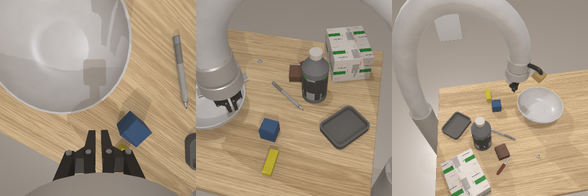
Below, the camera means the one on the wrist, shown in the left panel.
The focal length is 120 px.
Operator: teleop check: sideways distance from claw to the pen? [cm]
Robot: Right by 13.2 cm
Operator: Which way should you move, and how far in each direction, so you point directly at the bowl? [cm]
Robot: Left by 5.2 cm; up by 9.0 cm
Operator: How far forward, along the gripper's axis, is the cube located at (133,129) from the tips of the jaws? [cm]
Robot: 5.8 cm
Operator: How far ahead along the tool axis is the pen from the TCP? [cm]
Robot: 8.6 cm
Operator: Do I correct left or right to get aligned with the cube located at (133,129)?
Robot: Right
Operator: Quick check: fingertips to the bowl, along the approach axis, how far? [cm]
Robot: 8.6 cm
